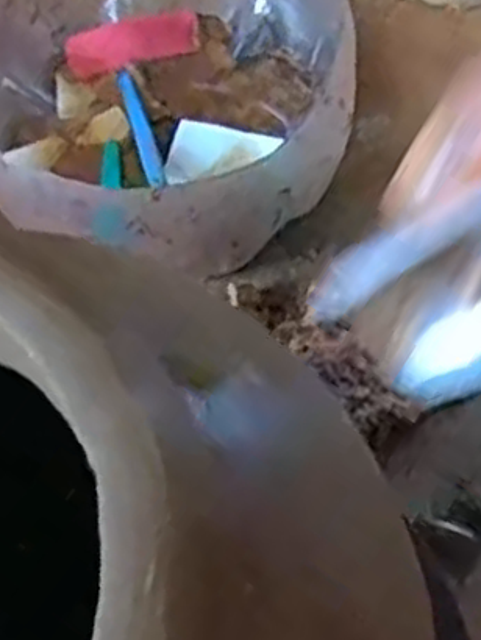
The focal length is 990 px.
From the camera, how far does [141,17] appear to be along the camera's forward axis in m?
0.710

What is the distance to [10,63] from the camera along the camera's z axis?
670mm

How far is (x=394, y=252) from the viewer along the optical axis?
0.139 meters

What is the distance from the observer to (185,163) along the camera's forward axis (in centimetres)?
66.1

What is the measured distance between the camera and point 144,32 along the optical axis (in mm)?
709

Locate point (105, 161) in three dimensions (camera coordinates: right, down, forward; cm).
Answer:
(-9.1, -10.7, 66.6)

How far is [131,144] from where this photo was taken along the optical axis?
2.178 feet

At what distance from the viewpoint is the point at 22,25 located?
679mm

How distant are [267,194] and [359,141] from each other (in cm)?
16.1

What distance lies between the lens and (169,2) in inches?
28.44

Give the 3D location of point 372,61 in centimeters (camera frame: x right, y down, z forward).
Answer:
(9.5, -18.7, 71.6)

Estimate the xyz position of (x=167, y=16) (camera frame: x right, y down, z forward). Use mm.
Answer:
(-52, -217, 708)

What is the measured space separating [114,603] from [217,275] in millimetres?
462

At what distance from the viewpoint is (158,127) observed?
671 millimetres
